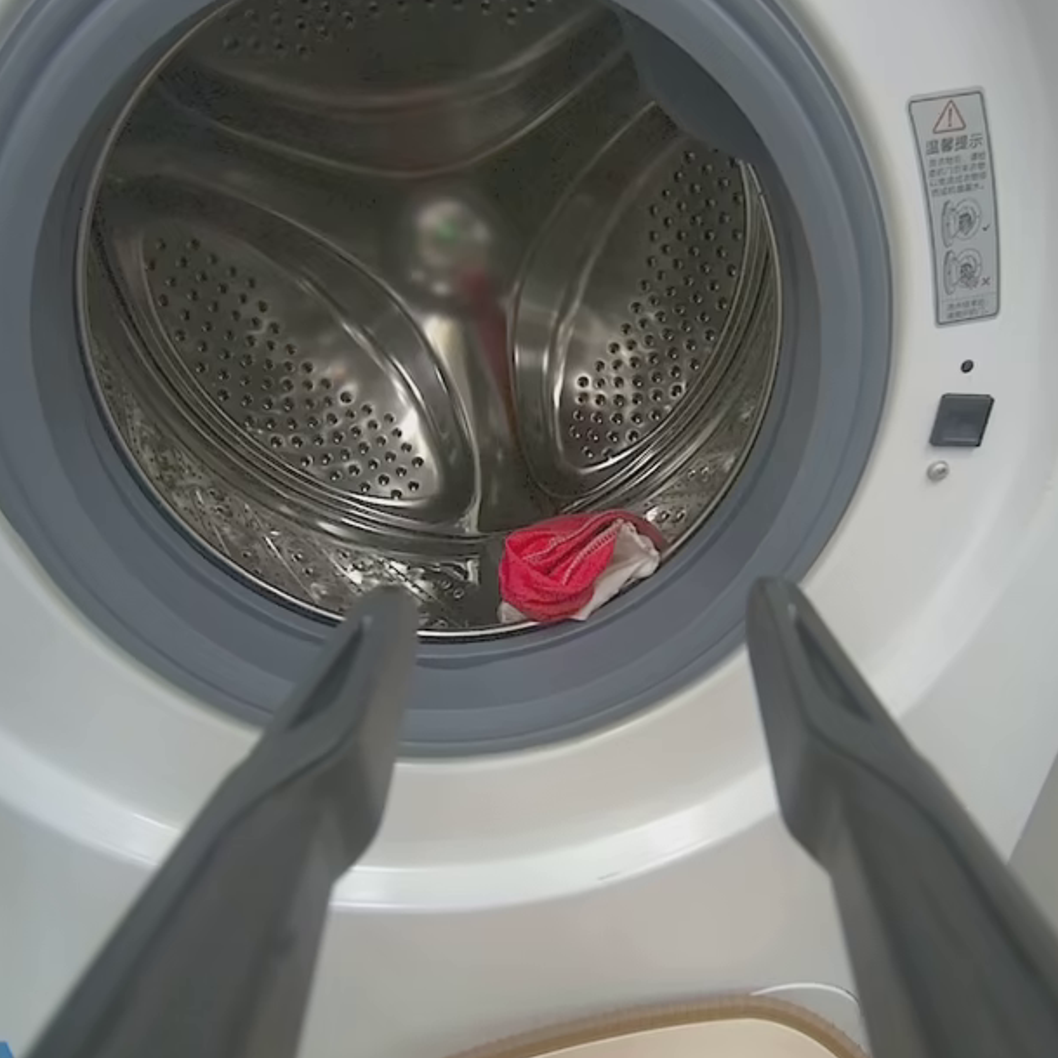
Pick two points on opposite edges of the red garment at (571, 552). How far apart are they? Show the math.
True span ≈ 7.1 cm
Edge pixels: (504, 602), (626, 512)
Span in the image = √((626 − 504)² + (602 − 512)²) = 152 px
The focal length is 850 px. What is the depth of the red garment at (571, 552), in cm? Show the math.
Distance = focal length × true span / span in the image = 850 × 7.1 / 152 = 39.7 cm
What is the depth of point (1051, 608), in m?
0.347
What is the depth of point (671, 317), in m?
0.634
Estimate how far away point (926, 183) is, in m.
0.281
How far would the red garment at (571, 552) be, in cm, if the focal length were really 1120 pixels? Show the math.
Distance = focal length × true span / span in the image = 1120 × 7.1 / 152 = 52.3 cm
